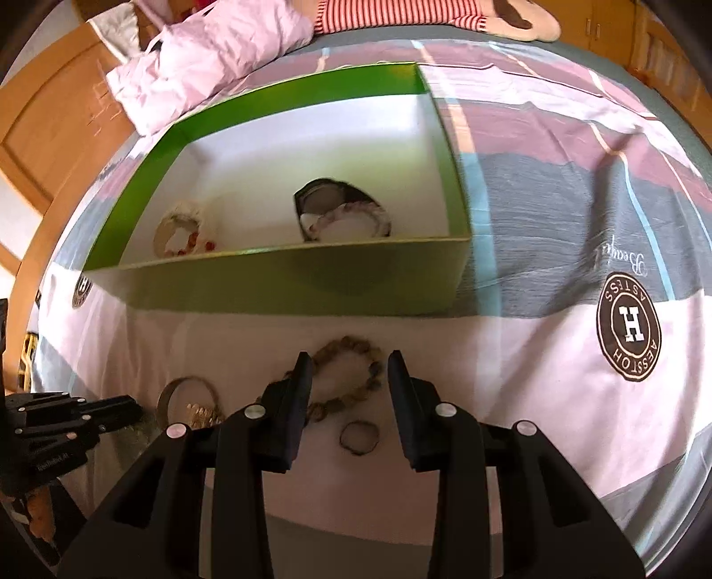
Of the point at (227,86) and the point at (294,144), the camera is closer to the point at (294,144).
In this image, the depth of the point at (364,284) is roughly 12 cm.
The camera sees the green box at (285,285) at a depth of 13 cm.
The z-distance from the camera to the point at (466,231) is 9 cm.
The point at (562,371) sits 12 cm from the camera.
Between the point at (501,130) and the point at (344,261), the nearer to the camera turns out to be the point at (344,261).
